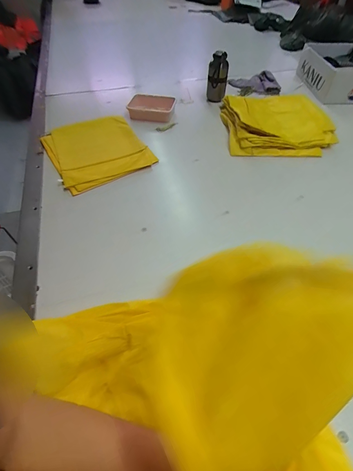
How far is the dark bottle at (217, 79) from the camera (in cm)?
105.6
